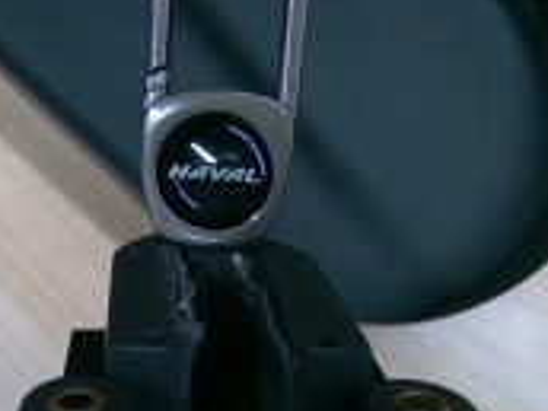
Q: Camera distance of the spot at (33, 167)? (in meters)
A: 0.225 meters
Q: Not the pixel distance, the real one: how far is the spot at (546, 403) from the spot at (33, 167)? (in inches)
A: 7.5 inches
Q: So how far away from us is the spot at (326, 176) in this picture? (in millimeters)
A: 243 millimeters
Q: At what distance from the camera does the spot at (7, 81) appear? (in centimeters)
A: 22.8 centimeters
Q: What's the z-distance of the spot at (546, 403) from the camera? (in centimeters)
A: 24.9 centimeters
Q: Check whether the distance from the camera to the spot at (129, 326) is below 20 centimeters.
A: Yes
